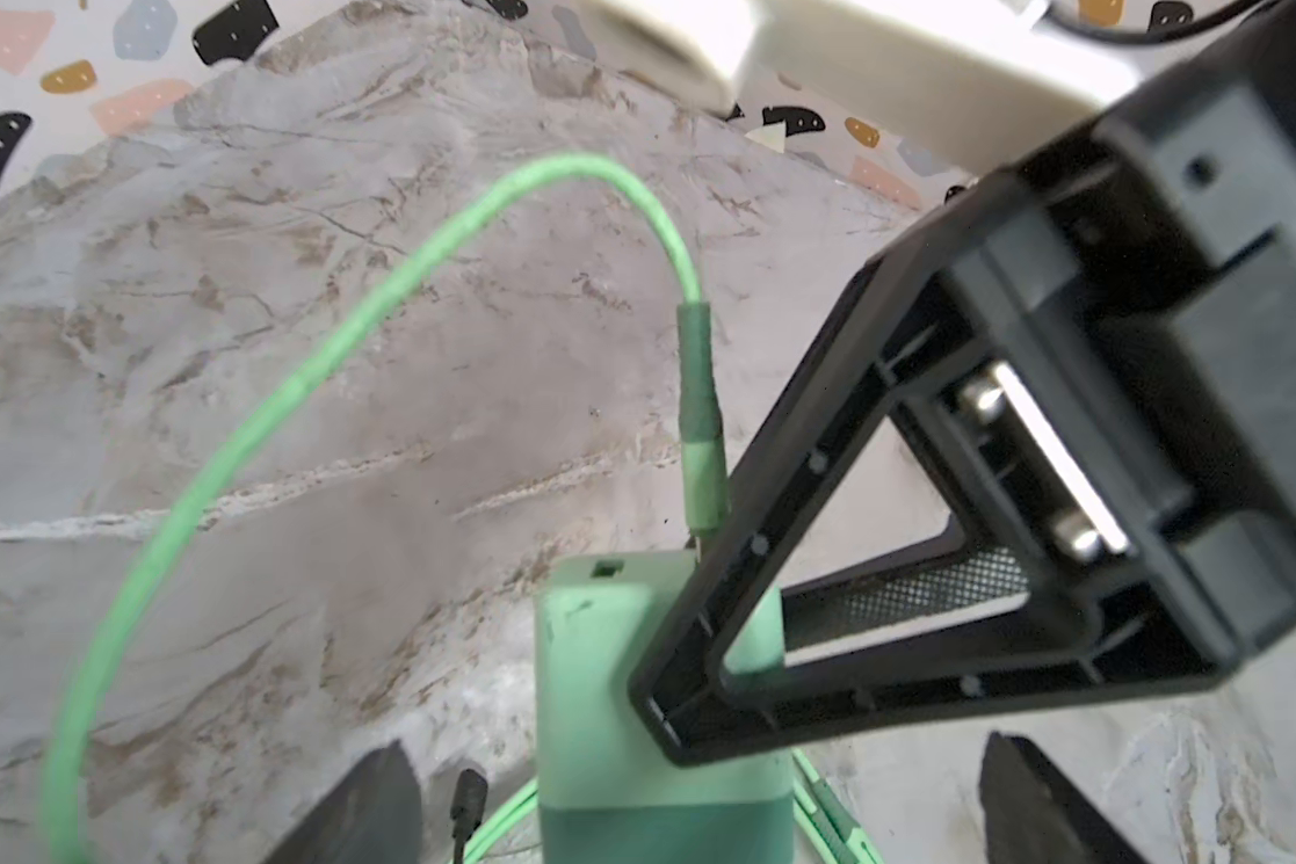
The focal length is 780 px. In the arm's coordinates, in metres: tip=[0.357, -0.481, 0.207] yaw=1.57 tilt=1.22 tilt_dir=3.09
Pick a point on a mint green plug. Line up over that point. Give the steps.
Mint green plug: pixel (643, 735)
Spot straight below the gripper: (674, 847)
Error right in the image ≈ -0.006 m
Error up in the image ≈ 0.012 m
Image right, in the arm's axes = (cos(yaw), sin(yaw)) = (cos(1.57), sin(1.57)) = (0.001, 1.000)
Image up, in the arm's axes = (-sin(yaw), cos(yaw)) = (-1.000, 0.001)
Move = error right × image right + error up × image up = -0.006 × (0.001, 1.000) + 0.012 × (-1.000, 0.001) = (-0.012, -0.006) m
Goal = tip + move = (0.357, -0.481) + (-0.012, -0.006) = (0.345, -0.487) m
Length of the move = √((-0.012)² + (-0.006)²) = 0.013 m
Lined up already (within 0.02 m)? 0.013 < 0.02, so yes
